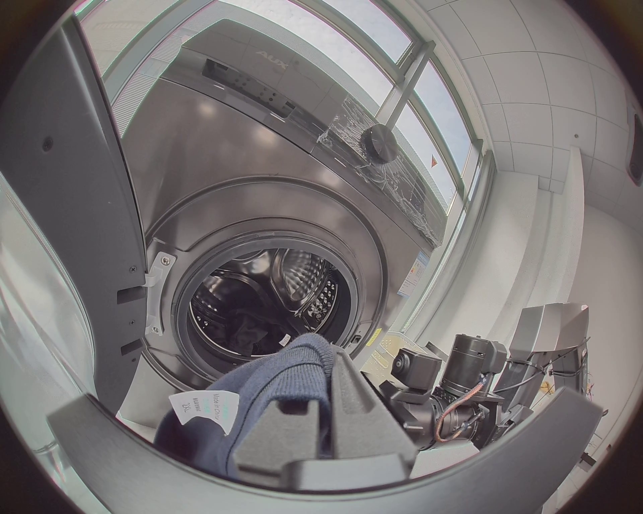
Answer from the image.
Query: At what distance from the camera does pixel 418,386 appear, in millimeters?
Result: 124 millimeters from the camera.
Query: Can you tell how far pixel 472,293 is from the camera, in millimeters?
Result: About 1670 millimeters.
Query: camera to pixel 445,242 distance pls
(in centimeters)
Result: Estimated at 178.6 centimeters.
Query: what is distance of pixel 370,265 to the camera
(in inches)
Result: About 12.3 inches.
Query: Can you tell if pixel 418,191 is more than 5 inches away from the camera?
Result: Yep
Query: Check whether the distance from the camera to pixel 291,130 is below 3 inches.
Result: Nope
